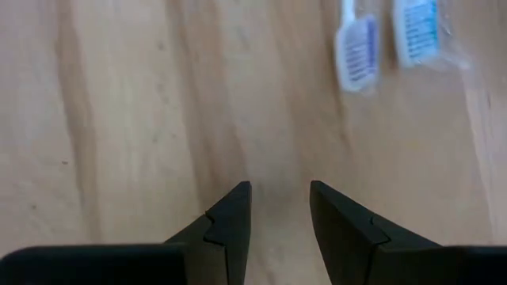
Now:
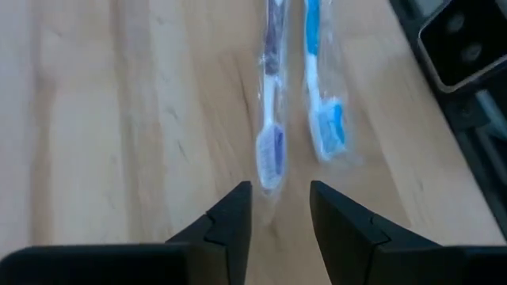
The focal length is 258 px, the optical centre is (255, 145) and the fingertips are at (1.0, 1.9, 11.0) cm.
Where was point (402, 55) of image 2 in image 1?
out of view
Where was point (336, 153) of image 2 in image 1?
[420, 60]
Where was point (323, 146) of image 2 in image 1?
[407, 50]
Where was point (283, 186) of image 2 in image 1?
[373, 88]
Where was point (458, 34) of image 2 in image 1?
out of view
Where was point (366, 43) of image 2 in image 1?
out of view
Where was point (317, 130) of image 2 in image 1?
[402, 30]
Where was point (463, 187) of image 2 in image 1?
out of view
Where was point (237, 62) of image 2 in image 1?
out of view
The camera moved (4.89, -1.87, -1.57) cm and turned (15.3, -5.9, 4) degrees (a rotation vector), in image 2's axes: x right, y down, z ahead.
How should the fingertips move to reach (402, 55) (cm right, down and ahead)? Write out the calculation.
Match in image 1: out of view, so can't triangulate
Estimated depth: about 16.3 cm
Right of the camera = (x - centre x) * depth / focal length = (402 - 255) * 16.3 / 258 = 9.3 cm
Down from the camera = (y - centre y) * depth / focal length = (55 - 145) * 16.3 / 258 = -5.7 cm
Offset = (right, down, depth) - fingertips = (9.3, -5.7, 16.3) - (1.0, 1.9, 11.0) = (8.3, -7.6, 5.3) cm
Is that point where the fingertips would close? no
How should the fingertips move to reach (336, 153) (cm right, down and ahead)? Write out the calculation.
Match in image 1: (420, 60)
Lens distortion: small
Without the rotation = (420, 60) rotated by (-15.3, 5.9, -4) degrees = (445, 116)
Shift in x = 445 - 336 = 109 px
Pixels from centre = 445 - 255 = 190 px
Depth = (focal length * move right - pixels from centre * move ahead) / shift = (258 * 4.89 - 190 * (-1.57)) / 109 = (1261.62 - (-298.3)) / 109 = 1559.92 / 109 = 14.3 cm
Right of the camera = (x - centre x) * depth / focal length = (336 - 255) * 14.3 / 258 = 4.5 cm
Down from the camera = (y - centre y) * depth / focal length = (153 - 145) * 14.3 / 258 = 0.4 cm
Offset = (right, down, depth) - fingertips = (4.5, 0.4, 14.3) - (1.0, 1.9, 11.0) = (3.5, -1.5, 3.3) cm
Is that point where the fingertips would close? no
